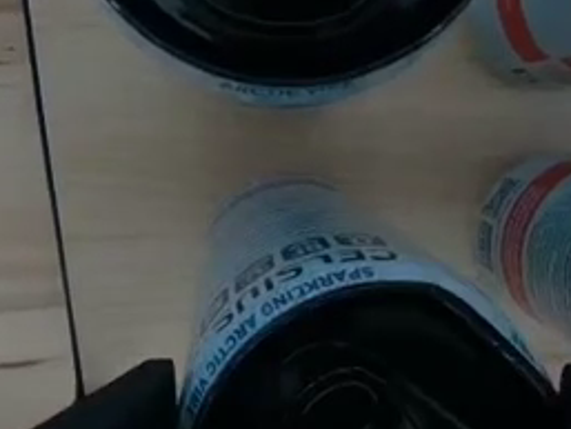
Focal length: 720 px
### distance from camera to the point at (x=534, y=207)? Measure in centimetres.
~21.4 cm

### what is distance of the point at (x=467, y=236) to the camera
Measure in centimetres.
~25.6 cm

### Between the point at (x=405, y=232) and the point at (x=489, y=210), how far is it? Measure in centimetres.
~3.0 cm

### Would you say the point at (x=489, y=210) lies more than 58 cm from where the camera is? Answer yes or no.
No

